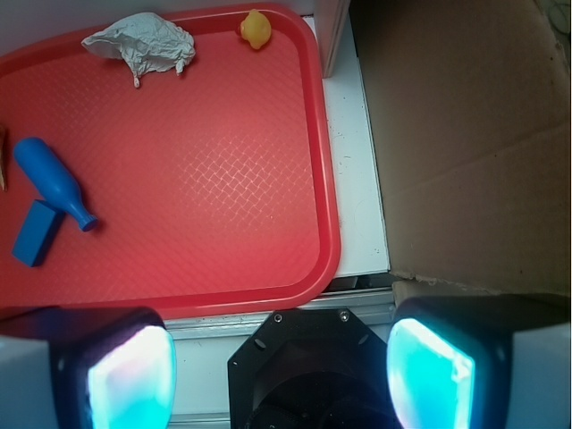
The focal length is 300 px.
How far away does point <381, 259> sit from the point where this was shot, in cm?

28.1

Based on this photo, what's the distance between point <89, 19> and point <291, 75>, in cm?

22.0

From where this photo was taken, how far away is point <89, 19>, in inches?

11.1

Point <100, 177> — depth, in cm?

29.2

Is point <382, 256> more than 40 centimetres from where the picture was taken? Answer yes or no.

no

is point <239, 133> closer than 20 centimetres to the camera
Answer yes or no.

no

